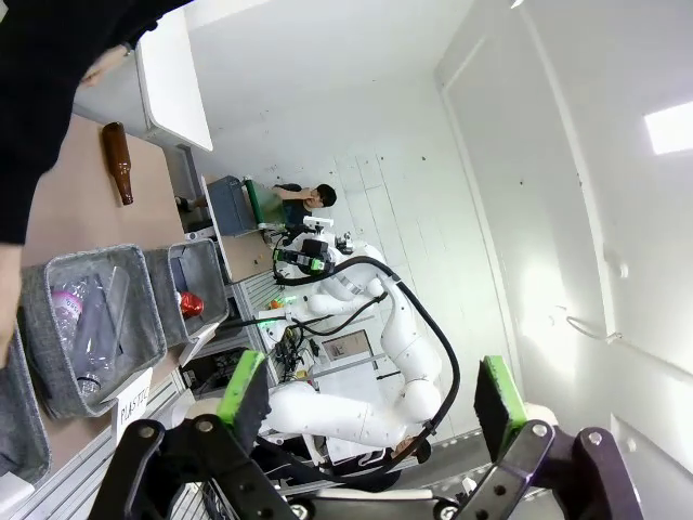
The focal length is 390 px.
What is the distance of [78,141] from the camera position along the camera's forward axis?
2.125 ft

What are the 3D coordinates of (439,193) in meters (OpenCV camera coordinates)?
(0.900, -0.705, 3.699)

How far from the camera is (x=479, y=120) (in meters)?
3.006

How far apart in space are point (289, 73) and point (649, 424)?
3.459m

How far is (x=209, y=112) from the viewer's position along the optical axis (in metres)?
3.023

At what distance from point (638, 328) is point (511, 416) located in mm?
2212

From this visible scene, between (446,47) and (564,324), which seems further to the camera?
(446,47)

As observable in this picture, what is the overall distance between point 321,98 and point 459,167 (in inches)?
59.56

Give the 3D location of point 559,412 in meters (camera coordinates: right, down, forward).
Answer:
(1.843, 1.265, 2.890)

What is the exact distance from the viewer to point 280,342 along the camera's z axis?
2245mm

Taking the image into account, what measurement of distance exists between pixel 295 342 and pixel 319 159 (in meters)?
1.856

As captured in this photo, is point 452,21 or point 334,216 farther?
point 334,216

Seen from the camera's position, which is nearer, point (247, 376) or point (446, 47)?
point (247, 376)

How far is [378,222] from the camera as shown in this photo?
3709mm

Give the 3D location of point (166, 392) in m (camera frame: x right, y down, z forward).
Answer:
(-0.491, 0.345, 0.955)

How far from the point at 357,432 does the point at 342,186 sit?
3.003 meters

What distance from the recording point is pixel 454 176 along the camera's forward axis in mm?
3687

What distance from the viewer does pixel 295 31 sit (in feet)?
7.192

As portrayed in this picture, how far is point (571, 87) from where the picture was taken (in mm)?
1671

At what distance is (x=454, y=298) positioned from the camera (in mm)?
3752

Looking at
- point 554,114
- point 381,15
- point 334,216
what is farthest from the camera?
point 334,216

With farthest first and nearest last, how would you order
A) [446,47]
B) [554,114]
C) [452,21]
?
[446,47] > [452,21] > [554,114]

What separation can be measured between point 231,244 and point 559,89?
1.983m
